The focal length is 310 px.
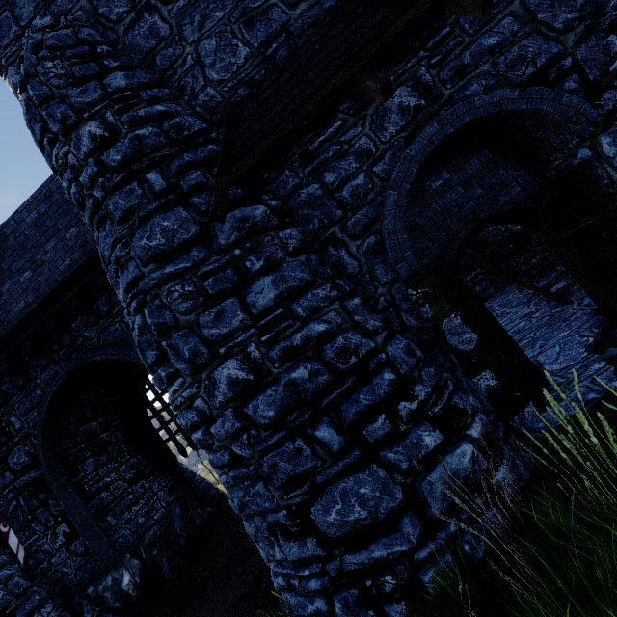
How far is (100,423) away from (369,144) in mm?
12488

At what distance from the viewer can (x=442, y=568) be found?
128 inches

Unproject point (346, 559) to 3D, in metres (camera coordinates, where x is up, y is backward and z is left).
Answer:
(-2.79, -3.43, -0.42)

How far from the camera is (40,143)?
5027 millimetres

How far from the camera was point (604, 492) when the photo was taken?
124 inches

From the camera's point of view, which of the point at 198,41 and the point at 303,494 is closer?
the point at 303,494

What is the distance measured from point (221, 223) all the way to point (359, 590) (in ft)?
14.8

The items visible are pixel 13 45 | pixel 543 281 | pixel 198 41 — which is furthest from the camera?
pixel 543 281

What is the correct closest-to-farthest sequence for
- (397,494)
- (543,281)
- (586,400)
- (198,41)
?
1. (397,494)
2. (586,400)
3. (198,41)
4. (543,281)

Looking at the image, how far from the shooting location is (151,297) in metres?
4.10

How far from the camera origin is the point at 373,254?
461 cm

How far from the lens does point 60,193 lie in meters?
8.48

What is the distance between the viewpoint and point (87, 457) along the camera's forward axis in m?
10.2

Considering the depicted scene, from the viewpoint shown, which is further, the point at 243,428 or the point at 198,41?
the point at 198,41

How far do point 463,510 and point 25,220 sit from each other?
11947 mm

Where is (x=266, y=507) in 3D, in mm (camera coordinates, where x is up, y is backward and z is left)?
(-2472, -3830, 521)

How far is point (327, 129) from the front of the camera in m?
4.68

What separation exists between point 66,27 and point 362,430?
788 centimetres

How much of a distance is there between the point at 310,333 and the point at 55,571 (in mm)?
11962

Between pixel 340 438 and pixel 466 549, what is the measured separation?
5.80ft

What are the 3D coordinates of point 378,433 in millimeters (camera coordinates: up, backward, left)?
(-1465, -3621, -820)

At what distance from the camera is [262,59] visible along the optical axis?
4.81 meters

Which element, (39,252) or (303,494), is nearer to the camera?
(303,494)
